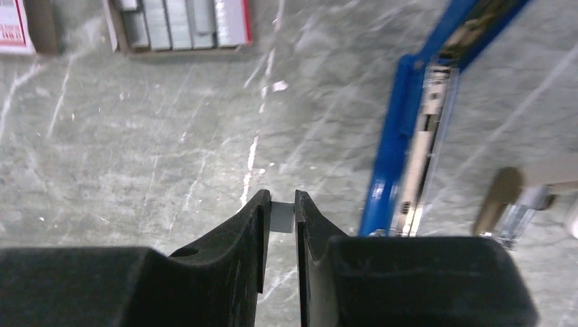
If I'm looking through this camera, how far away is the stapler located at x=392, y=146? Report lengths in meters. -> 0.20m.
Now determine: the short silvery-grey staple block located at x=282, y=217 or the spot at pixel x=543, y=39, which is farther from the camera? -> The spot at pixel x=543, y=39.
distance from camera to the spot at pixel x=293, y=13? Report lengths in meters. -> 0.18m.
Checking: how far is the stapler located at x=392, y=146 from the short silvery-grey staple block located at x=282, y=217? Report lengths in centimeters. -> 9cm.
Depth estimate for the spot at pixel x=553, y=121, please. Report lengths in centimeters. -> 20cm.
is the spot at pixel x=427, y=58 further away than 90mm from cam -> Yes.
